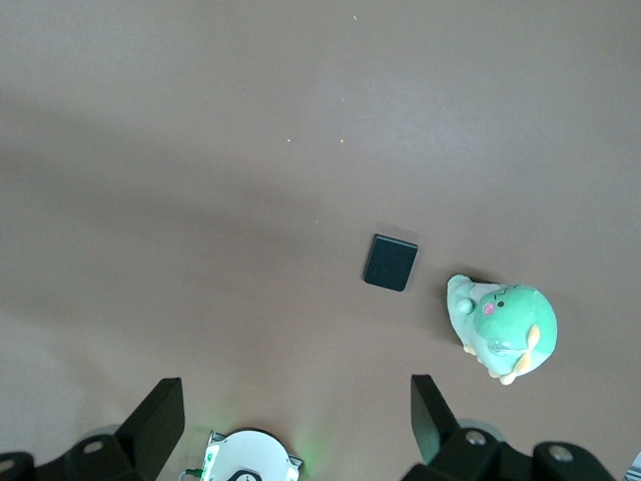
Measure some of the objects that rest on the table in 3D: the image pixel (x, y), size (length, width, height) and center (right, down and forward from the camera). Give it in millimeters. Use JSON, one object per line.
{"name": "green plush toy", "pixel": [511, 331], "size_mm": [119, 98, 182], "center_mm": [253, 108, 564]}

